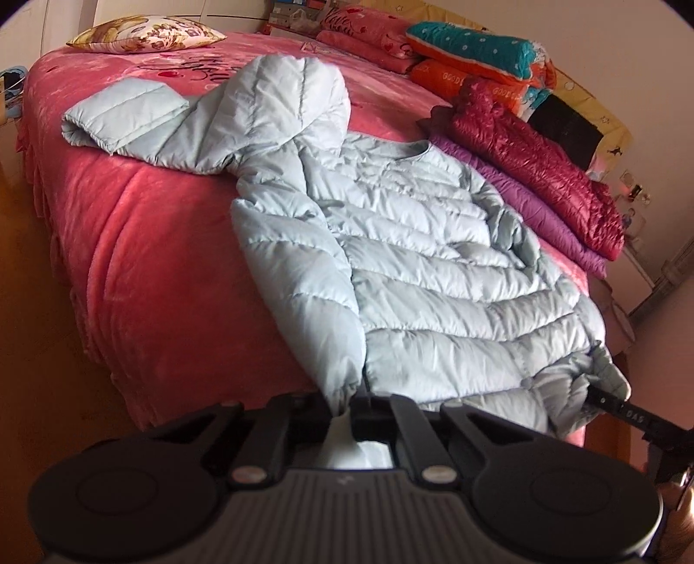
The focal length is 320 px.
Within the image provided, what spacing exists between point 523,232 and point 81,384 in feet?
2.69

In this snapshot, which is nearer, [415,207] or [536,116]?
[415,207]

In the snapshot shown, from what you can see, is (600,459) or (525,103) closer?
(600,459)

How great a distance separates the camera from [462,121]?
489 millimetres

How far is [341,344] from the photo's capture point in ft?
0.45

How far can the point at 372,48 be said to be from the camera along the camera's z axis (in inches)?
49.78

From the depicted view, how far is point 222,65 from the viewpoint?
1.719 feet

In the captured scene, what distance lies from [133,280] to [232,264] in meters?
0.08

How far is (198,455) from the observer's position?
0.207 feet

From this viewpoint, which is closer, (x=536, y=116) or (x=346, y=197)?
(x=346, y=197)

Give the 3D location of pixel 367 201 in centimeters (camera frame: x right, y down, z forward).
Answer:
(1.9, -9.2, 27.7)

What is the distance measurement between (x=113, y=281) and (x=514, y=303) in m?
0.35

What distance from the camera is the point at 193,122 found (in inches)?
10.19

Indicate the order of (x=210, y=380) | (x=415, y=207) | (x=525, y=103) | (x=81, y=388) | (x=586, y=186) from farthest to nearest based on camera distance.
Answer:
(x=525, y=103) → (x=586, y=186) → (x=81, y=388) → (x=415, y=207) → (x=210, y=380)

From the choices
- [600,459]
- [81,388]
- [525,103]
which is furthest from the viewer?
[525,103]

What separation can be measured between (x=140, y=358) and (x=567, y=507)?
229 millimetres

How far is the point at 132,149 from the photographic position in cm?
23.8

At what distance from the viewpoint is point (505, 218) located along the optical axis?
15.13 inches

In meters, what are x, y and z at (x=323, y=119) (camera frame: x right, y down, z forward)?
(-0.022, -0.188, 0.290)

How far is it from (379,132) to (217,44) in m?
0.71

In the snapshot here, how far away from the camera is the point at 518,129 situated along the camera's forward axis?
0.55 m

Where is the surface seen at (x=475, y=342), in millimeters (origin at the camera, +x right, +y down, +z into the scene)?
(95, 28, 222)

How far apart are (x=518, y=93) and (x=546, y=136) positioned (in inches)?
9.40
